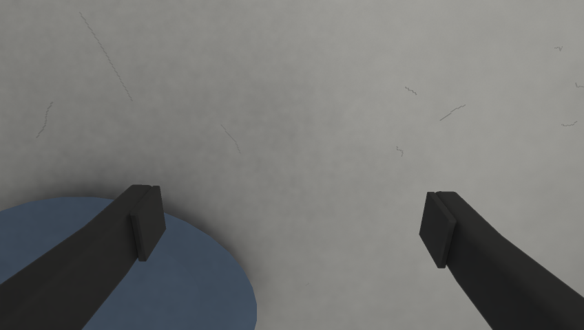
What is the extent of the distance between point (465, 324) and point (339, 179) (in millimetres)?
219

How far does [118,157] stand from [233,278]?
4.71 inches

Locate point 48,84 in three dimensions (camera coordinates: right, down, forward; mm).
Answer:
(-142, -47, 202)

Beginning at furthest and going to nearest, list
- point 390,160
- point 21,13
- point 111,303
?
1. point 111,303
2. point 390,160
3. point 21,13

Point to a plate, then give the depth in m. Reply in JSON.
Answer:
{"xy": [152, 288], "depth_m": 0.279}

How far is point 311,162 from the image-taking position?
241mm

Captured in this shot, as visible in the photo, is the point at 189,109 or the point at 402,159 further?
the point at 402,159

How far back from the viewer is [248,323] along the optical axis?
0.932ft

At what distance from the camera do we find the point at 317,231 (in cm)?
27.0

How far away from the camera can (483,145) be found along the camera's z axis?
0.245m

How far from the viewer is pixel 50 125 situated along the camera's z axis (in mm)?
214

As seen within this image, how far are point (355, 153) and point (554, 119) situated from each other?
0.459 feet

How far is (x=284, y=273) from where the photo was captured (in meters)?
0.289

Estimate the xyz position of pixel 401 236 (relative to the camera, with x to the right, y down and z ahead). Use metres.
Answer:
(0.088, 0.057, 0.279)

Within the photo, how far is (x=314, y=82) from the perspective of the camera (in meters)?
0.214

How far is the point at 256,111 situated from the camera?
220mm

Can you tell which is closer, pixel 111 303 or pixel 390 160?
pixel 390 160

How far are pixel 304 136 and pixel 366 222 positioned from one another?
89mm
